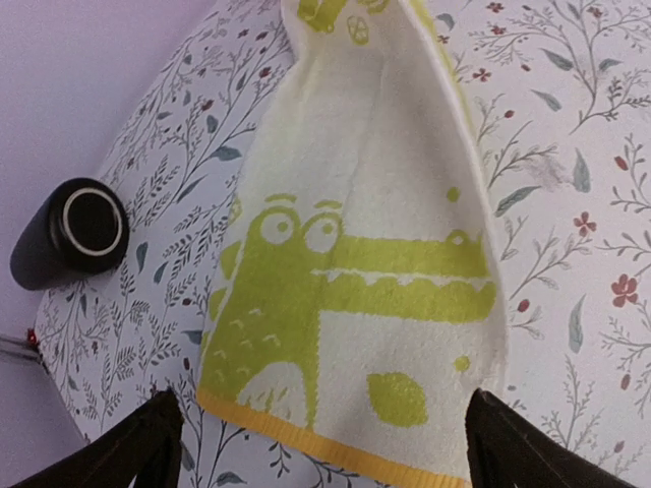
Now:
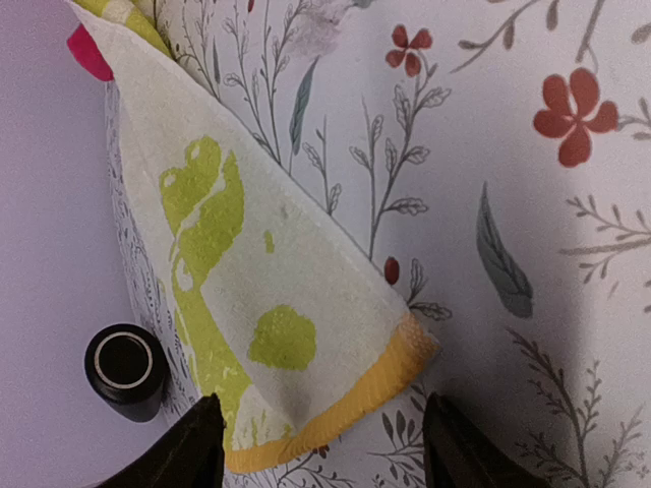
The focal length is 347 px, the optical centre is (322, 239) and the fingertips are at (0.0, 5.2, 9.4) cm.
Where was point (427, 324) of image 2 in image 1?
[526, 343]
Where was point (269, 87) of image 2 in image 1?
[497, 169]
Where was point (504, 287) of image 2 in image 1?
[572, 336]
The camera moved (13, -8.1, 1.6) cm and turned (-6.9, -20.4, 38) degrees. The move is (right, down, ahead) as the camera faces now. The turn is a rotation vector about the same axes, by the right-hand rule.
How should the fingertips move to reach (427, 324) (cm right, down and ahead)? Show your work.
In image 1: (526, 343)
Lens distortion: too large to triangulate
Depth by eye ≈ 9.2 cm
Right of the camera ≈ 2.9 cm
Down from the camera ≈ 2.4 cm
From the fingertips = (right, down, depth) − fingertips = (2.9, 2.4, 9.2) − (0.0, 5.2, 9.4) = (2.9, -2.8, -0.2) cm
If I closed now, would that point be between the fingertips? no
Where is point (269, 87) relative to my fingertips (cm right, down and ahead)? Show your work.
In image 1: (497, 169)
Lens distortion: too large to triangulate
Depth by eye ≈ 12.8 cm
Right of the camera ≈ -2.1 cm
Down from the camera ≈ -6.0 cm
From the fingertips = (right, down, depth) − fingertips = (-2.1, -6.0, 12.8) − (0.0, 5.2, 9.4) = (-2.1, -11.2, 3.4) cm
If I closed now, would that point be between the fingertips? no
